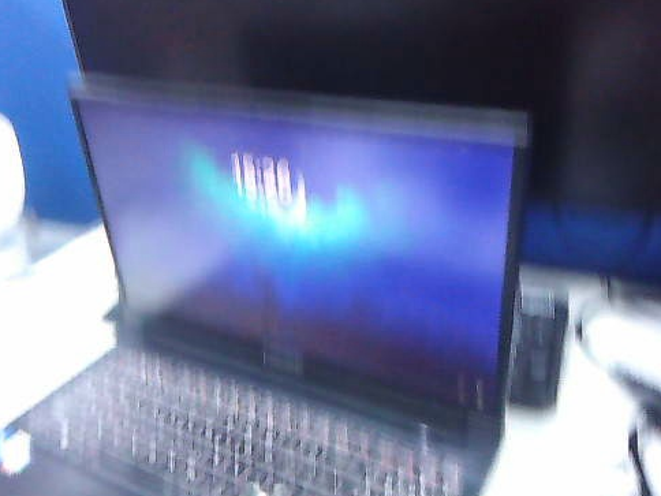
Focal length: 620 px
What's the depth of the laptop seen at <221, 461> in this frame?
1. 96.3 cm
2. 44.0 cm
2. 44.0 cm
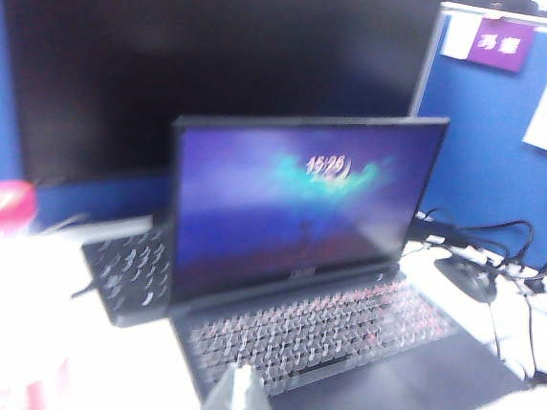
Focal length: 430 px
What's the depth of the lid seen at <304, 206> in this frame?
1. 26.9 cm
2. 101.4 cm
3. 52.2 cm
3. 52.2 cm
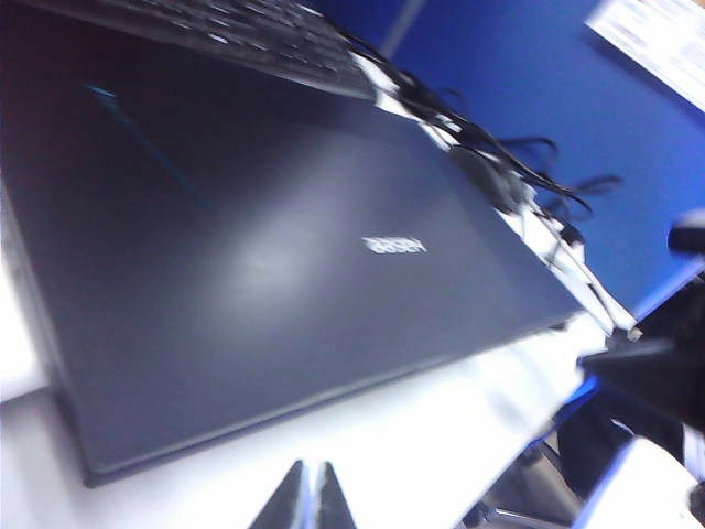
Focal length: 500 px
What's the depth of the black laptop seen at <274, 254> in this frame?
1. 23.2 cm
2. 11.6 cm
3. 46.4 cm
1. 23.2 cm
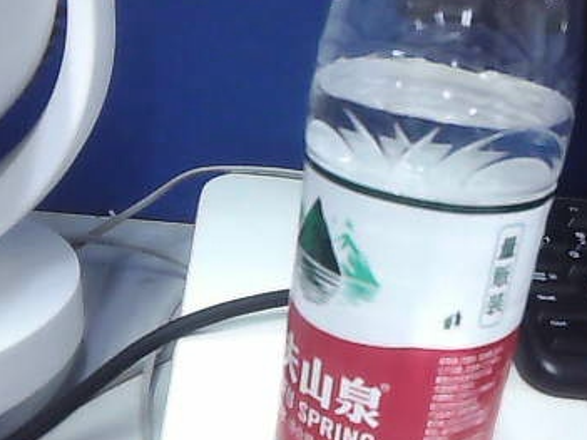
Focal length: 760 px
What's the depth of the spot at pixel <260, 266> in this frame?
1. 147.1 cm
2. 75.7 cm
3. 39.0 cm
3. 39.0 cm
